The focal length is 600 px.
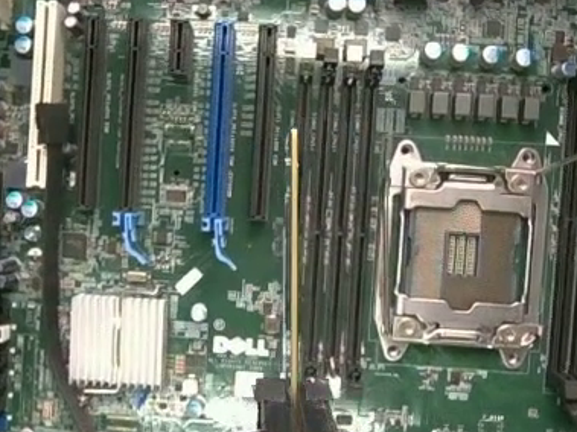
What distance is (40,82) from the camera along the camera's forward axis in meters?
0.264

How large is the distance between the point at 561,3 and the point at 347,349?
0.187m

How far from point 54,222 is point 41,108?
0.172ft

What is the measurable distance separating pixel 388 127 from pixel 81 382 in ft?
0.616

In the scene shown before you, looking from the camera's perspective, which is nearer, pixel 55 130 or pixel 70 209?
pixel 55 130

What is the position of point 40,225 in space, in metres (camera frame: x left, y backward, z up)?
(0.119, -0.280, -0.005)

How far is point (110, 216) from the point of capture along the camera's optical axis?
28.0cm

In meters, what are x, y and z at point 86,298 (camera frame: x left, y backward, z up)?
(0.093, -0.272, -0.038)

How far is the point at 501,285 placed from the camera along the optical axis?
281mm

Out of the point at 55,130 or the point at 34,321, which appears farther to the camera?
the point at 34,321

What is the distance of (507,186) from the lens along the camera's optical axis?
278 millimetres

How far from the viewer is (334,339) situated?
0.920ft

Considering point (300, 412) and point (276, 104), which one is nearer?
point (300, 412)

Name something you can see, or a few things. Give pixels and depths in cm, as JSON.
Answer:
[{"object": "silver heatsink", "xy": [116, 338], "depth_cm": 27.4}, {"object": "CPU socket", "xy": [460, 247], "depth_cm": 28.1}, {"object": "motherboard", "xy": [181, 157], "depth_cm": 27.9}]

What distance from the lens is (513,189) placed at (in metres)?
0.277

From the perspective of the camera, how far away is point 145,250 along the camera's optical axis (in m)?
0.281

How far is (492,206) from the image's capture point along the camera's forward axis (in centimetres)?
27.7

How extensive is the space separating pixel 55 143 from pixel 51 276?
0.062m
